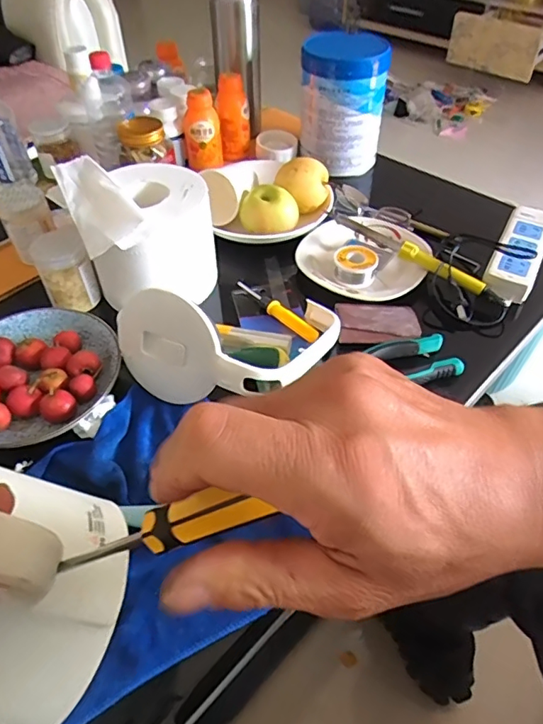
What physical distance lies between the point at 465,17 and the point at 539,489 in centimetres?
174.7

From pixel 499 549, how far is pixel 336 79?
672 mm

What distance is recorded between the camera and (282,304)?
1.974 ft

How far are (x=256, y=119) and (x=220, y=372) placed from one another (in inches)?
21.74

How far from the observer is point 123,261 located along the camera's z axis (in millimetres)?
551

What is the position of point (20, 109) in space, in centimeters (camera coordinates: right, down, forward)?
(-56.6, -56.9, 116.8)

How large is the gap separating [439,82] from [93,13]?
1.10 m

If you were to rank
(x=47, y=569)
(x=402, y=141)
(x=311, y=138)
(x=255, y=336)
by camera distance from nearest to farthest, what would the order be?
1. (x=47, y=569)
2. (x=255, y=336)
3. (x=311, y=138)
4. (x=402, y=141)

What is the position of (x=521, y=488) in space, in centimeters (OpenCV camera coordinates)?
(8.8, 4.4, 18.2)

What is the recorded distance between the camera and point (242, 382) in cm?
47.0

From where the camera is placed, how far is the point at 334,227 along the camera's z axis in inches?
26.31

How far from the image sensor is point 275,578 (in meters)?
0.17

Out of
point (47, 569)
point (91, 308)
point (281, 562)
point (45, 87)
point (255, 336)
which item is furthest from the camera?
point (45, 87)

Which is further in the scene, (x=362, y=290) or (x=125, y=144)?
(x=125, y=144)

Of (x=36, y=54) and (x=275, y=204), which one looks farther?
(x=36, y=54)

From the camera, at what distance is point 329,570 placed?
0.17 metres

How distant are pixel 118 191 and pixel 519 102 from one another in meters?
1.68

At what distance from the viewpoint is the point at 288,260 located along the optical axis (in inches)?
26.44

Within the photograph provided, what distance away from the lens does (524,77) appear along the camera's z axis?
1703 mm

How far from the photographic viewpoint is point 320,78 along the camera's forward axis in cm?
69.5

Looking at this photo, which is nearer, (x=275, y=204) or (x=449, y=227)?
(x=275, y=204)

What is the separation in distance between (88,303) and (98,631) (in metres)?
0.40

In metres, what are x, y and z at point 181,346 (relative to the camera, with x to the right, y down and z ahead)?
(-0.084, -0.015, 0.488)
